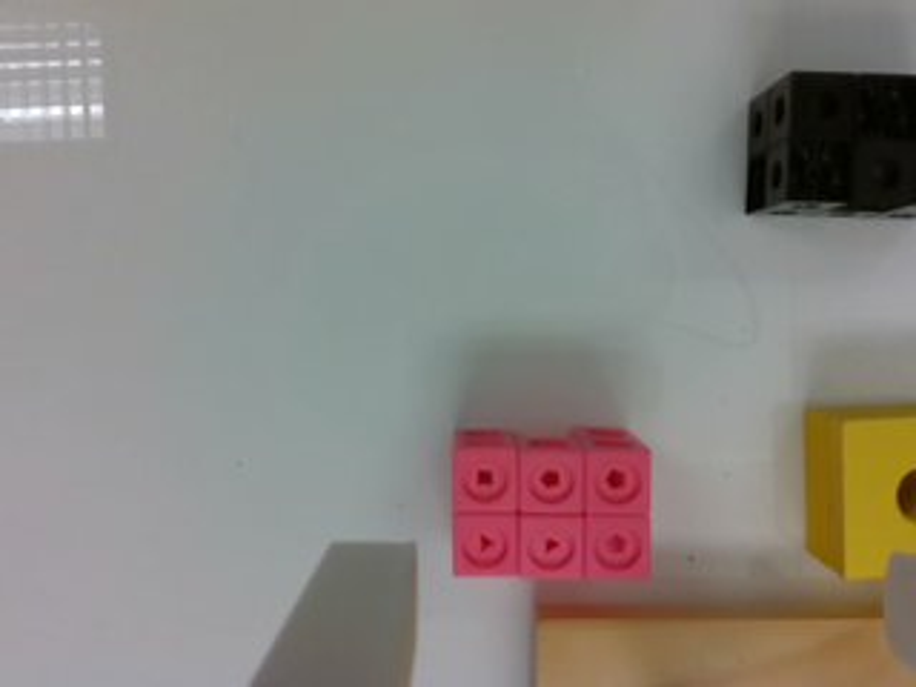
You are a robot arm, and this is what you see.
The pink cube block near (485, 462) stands 4 centimetres high.
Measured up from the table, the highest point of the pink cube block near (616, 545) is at 4 centimetres.
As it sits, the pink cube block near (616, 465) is 4 centimetres tall.
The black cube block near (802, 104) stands 4 centimetres high.
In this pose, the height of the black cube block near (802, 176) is 4 centimetres.
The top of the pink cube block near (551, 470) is 4 centimetres above the table.
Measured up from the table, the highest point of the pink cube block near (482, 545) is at 4 centimetres.
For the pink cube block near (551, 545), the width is 2 centimetres.
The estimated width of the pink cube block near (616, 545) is 2 centimetres.
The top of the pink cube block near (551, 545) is 4 centimetres above the table.
